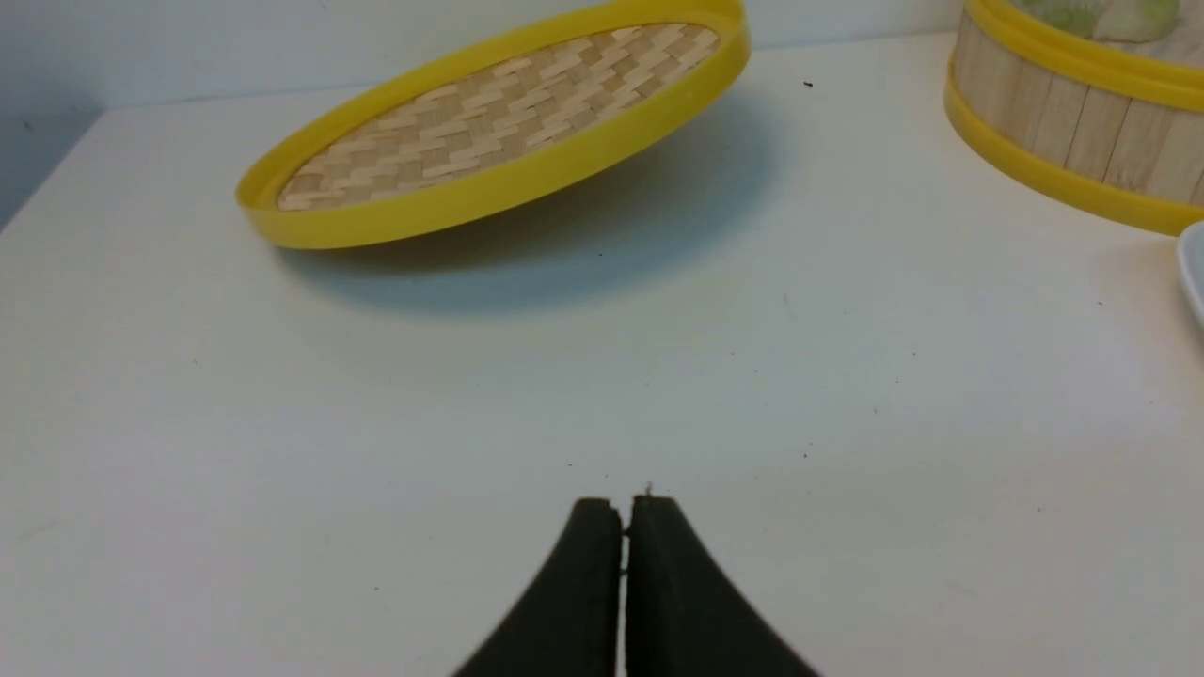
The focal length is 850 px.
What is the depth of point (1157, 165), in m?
0.36
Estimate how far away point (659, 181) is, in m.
0.44
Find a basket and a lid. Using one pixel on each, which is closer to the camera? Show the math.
Basket: pixel (1064, 122), depth ≈ 38.5 cm
Lid: pixel (499, 122), depth ≈ 46.1 cm
Compare the depths: 38.5 < 46.1
Closer to the camera: basket
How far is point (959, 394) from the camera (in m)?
0.32
